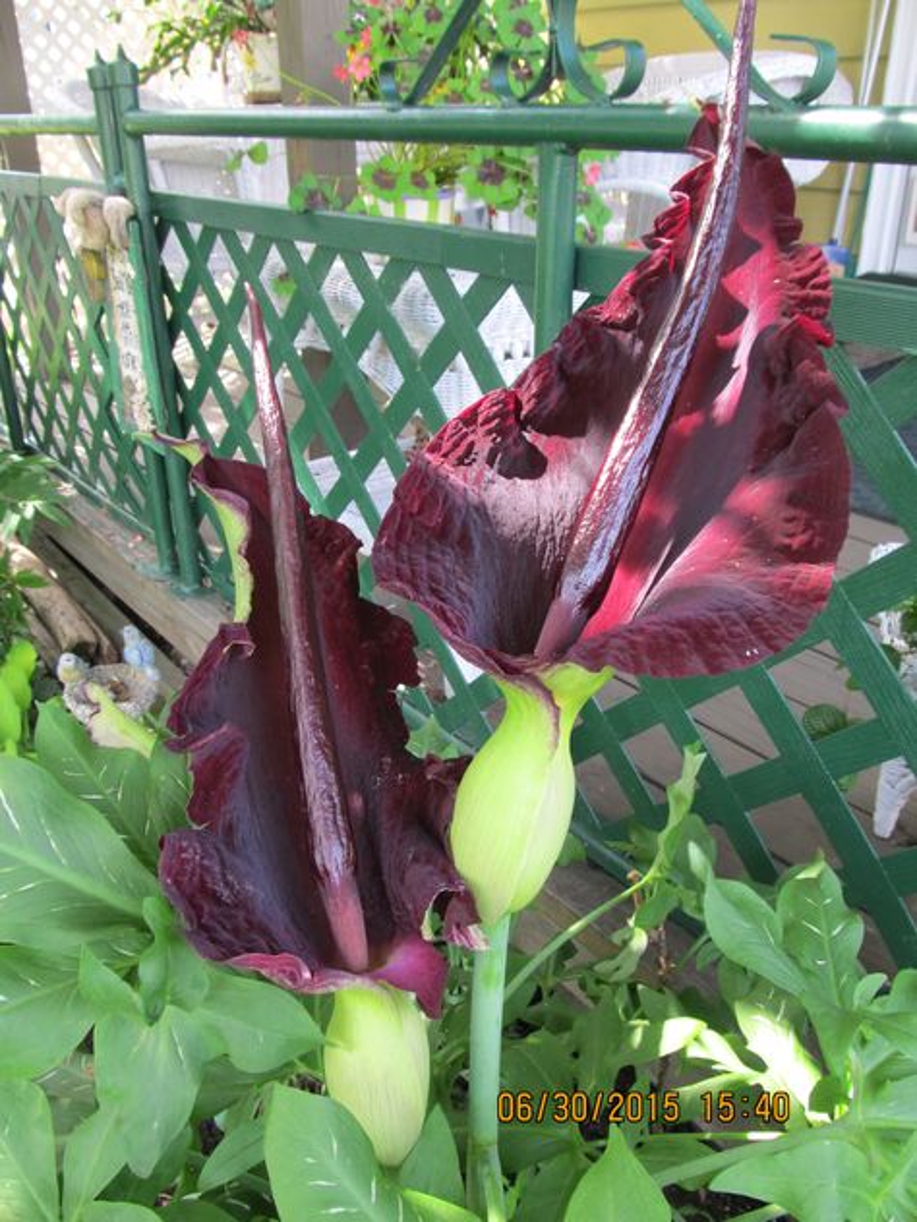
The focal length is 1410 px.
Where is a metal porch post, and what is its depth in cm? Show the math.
Location: (153, 320)
Edges: (118, 57), (192, 590)
Size in pixels = √((192 - 118)² + (590 - 57)²) = 538 px
True size ≈ 80.0 cm
Distance from the camera = focal length × true size / size in pixels = 1410 × 80.0 / 538 = 209.7 cm
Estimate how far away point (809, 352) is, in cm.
94.8
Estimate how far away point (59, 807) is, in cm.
109.2
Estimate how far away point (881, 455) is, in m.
1.249
